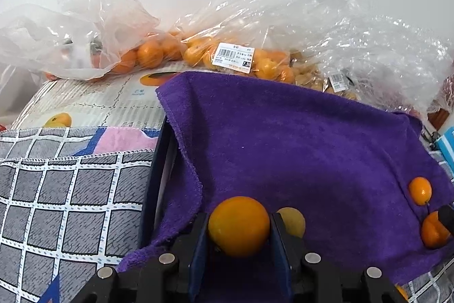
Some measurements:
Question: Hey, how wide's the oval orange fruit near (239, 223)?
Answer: 31 mm.

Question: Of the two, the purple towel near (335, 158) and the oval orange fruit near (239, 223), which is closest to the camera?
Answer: The oval orange fruit.

